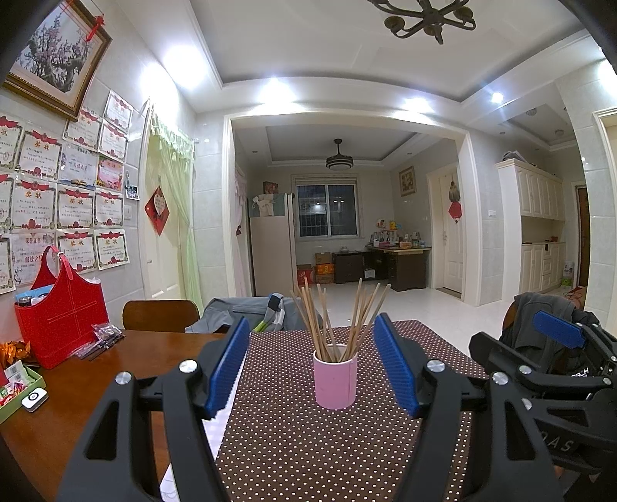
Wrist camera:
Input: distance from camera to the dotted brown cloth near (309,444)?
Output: Approximately 0.29 m.
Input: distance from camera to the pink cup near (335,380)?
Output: Approximately 0.36 m.
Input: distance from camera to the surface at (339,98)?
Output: Approximately 2.12 m.
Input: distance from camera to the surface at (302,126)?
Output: Approximately 3.05 m.
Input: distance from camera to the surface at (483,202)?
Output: Approximately 2.41 m.
